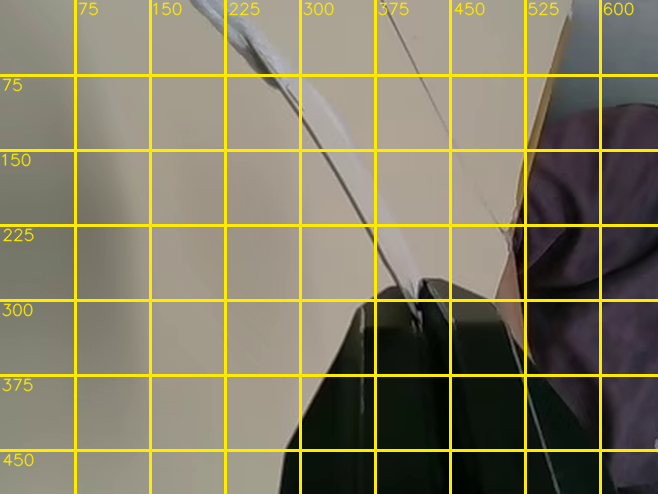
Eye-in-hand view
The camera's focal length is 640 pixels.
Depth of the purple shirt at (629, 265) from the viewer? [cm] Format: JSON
{"result_cm": 64.4}
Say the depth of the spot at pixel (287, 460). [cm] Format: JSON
{"result_cm": 6.5}
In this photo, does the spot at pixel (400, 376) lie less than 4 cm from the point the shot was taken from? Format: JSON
{"result": false}
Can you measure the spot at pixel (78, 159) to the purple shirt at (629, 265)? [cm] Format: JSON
{"result_cm": 61.5}
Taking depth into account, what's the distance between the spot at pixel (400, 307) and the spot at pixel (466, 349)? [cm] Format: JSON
{"result_cm": 1.8}
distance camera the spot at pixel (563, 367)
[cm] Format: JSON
{"result_cm": 65.0}
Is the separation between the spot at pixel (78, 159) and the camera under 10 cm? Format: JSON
{"result": false}
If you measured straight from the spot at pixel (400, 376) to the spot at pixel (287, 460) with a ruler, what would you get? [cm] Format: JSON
{"result_cm": 1.5}
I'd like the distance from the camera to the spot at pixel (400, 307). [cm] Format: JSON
{"result_cm": 8.8}
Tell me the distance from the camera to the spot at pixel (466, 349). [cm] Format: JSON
{"result_cm": 7.1}
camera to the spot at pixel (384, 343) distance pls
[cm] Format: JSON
{"result_cm": 7.6}
